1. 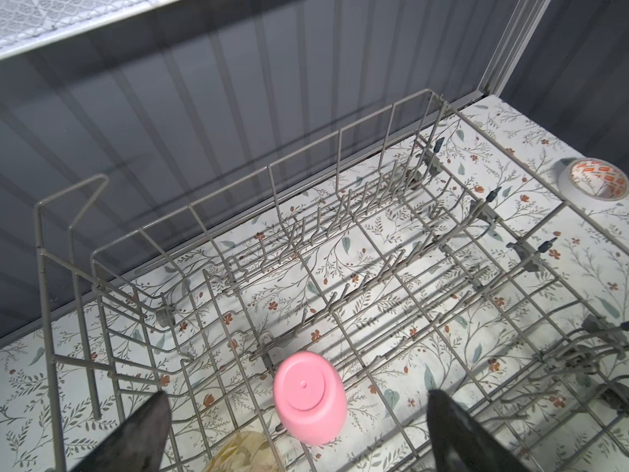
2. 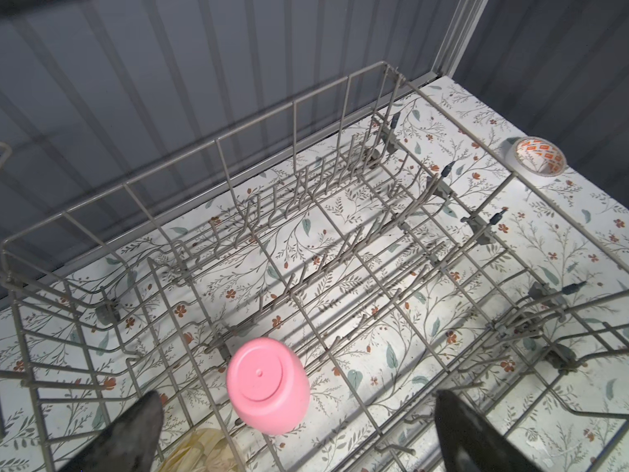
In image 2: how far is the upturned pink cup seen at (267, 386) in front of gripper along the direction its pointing about 96mm
